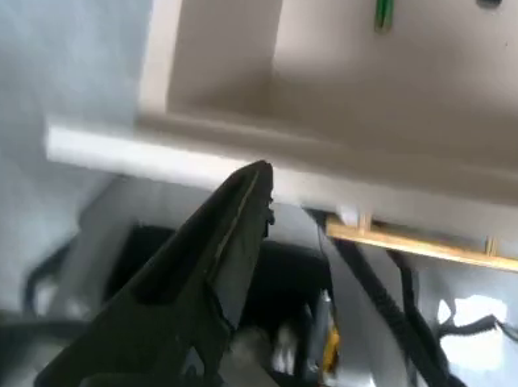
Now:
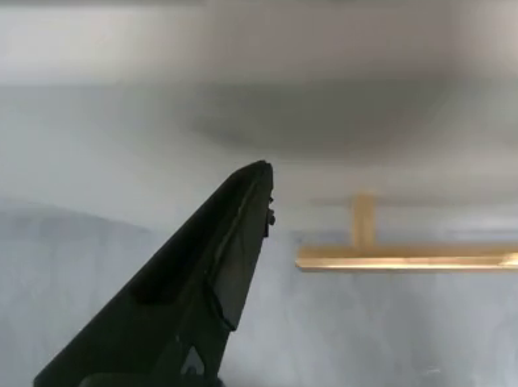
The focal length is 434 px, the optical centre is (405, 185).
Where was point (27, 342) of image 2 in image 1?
[137, 35]
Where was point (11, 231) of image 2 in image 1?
out of view
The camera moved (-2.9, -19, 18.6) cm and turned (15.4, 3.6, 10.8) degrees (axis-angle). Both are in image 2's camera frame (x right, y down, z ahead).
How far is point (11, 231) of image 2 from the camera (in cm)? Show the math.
In image 1: out of view, so can't triangulate
Depth by eye ≈ 65.0 cm
